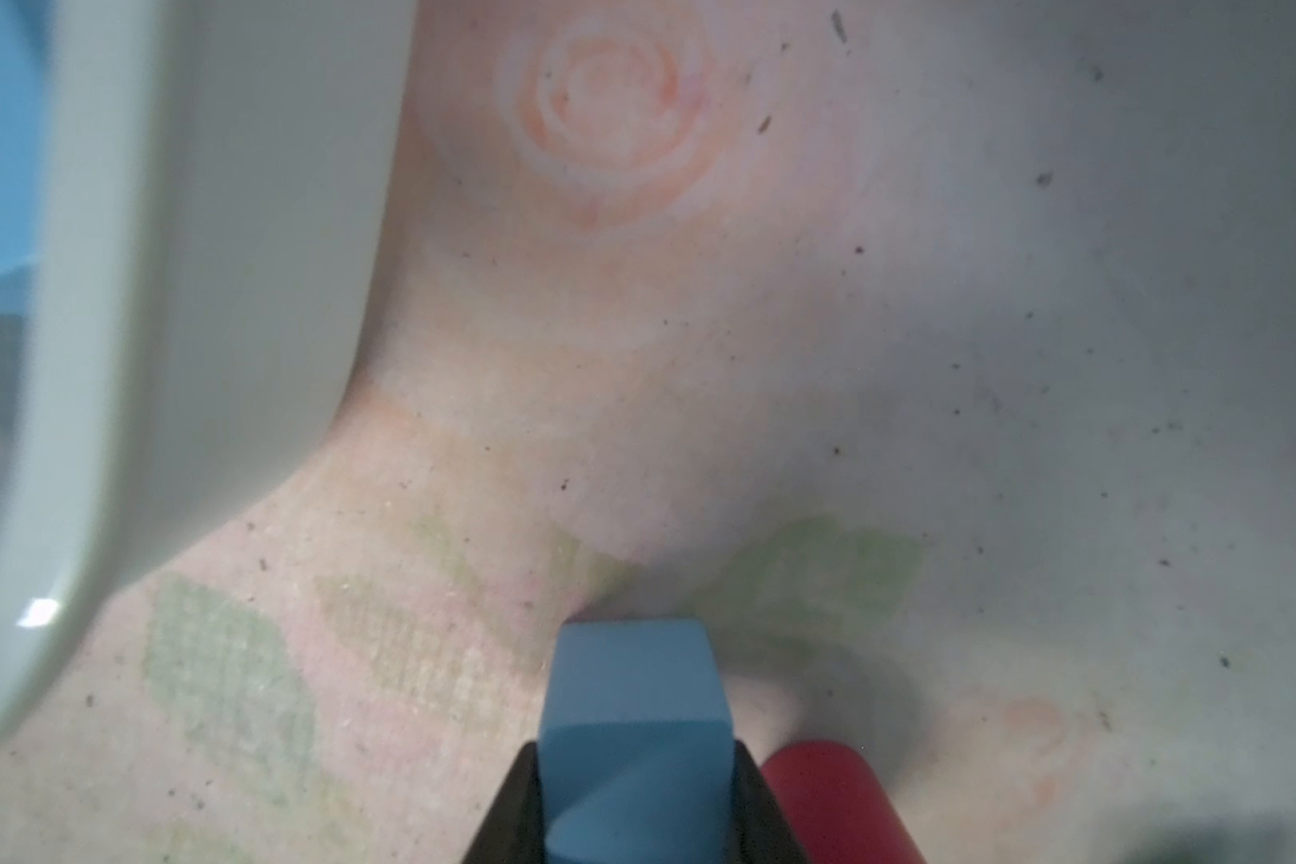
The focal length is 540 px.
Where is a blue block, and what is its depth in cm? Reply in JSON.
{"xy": [638, 745], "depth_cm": 8.0}
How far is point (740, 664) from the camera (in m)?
0.11
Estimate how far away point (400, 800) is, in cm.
11.6
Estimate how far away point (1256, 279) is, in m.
0.10
